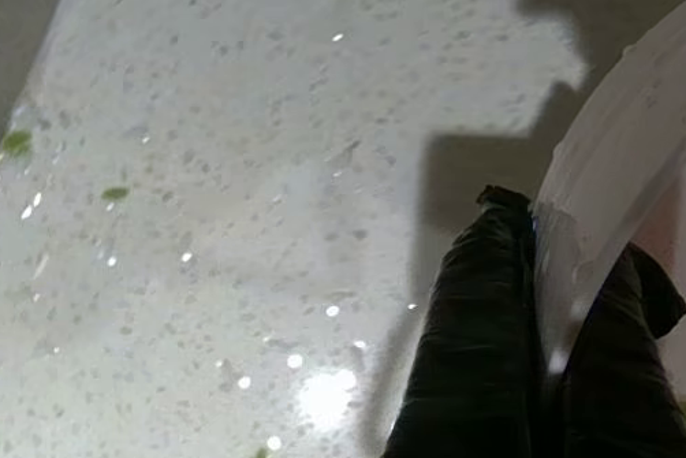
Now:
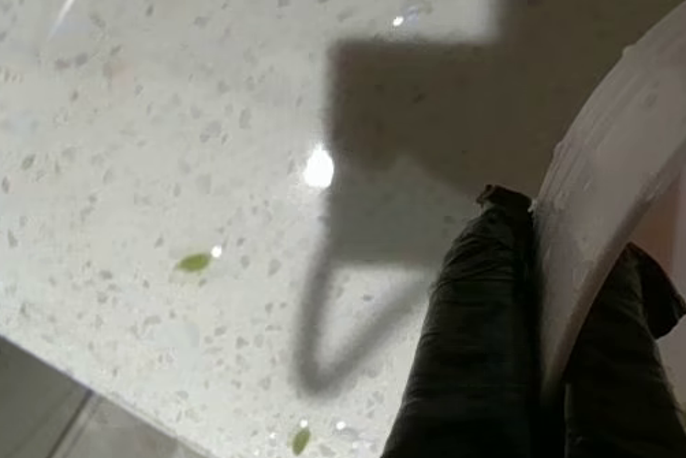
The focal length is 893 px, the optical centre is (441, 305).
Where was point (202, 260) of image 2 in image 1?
out of view
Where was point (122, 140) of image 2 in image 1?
out of view
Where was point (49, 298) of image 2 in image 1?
out of view
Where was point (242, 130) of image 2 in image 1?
out of view
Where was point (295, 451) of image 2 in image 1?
out of view
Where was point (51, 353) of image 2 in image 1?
out of view
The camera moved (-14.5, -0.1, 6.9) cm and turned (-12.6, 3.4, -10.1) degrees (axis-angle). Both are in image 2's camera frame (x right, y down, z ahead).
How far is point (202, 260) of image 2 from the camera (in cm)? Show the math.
Match in image 1: out of view, so can't triangulate
Depth by eye ≈ 24.4 cm
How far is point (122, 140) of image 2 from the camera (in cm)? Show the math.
Match in image 1: out of view, so can't triangulate
Depth by eye ≈ 23.4 cm
